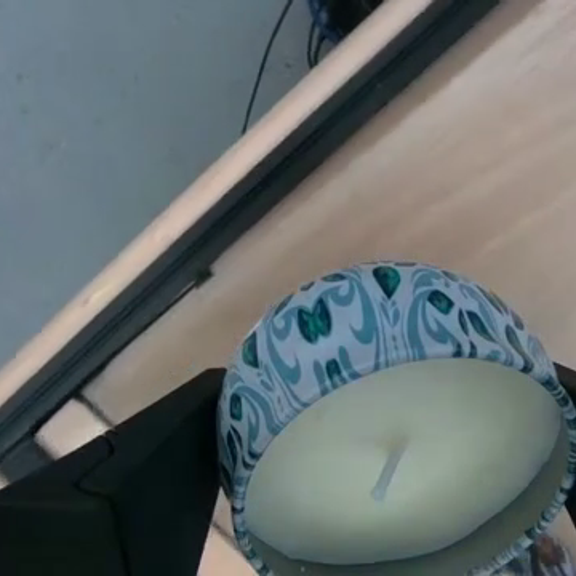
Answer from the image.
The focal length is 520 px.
**please estimate depth for the patterned candle tin located at (396, 420)
A. 1.8 inches
B. 12.4 inches
C. 3.4 inches
D. 6.5 inches**
C.

